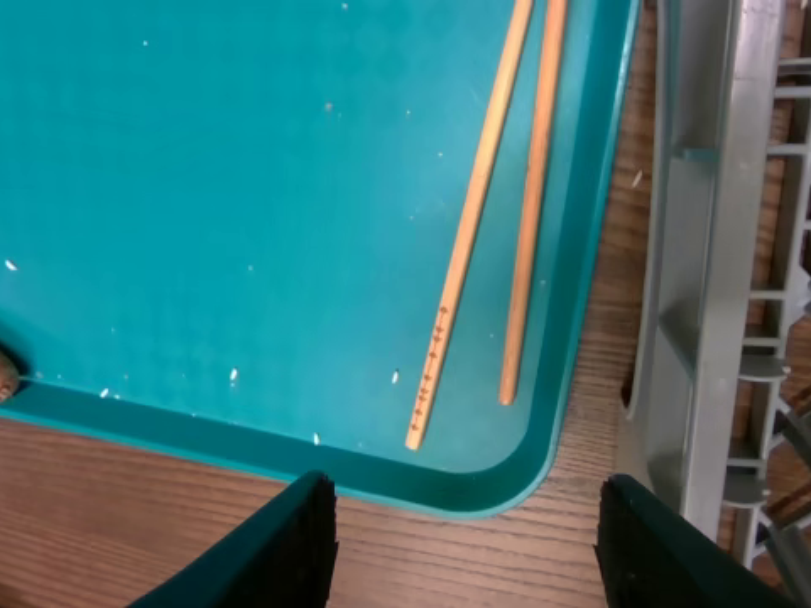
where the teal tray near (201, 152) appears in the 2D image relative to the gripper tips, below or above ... above
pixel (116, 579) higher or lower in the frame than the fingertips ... lower
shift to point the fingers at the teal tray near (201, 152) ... 0.12 meters to the left, then 0.03 meters up
